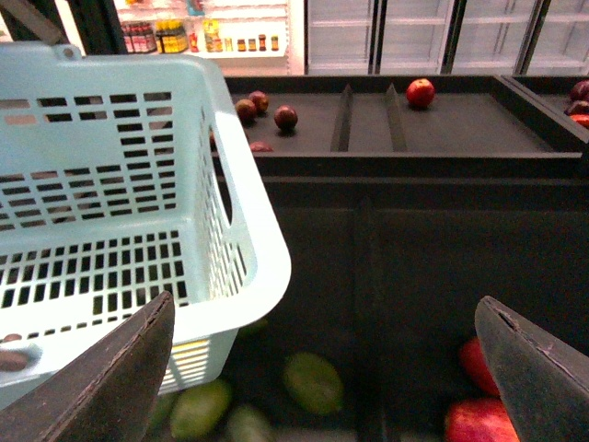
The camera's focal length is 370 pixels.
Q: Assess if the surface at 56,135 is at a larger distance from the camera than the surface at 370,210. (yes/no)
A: No
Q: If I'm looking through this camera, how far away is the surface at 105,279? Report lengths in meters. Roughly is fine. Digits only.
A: 0.39
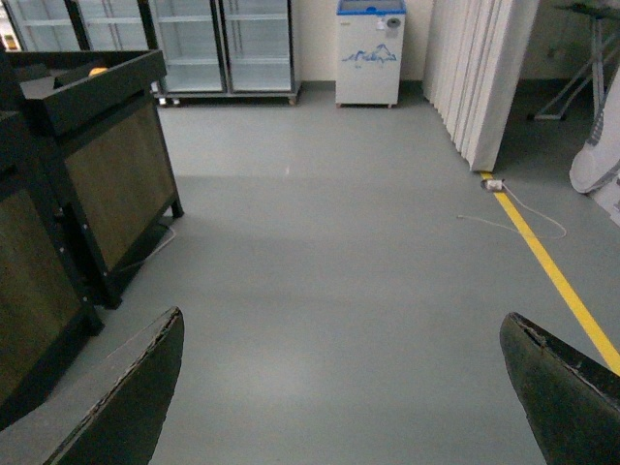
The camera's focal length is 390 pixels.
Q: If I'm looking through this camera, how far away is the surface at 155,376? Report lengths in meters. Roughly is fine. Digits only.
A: 0.08
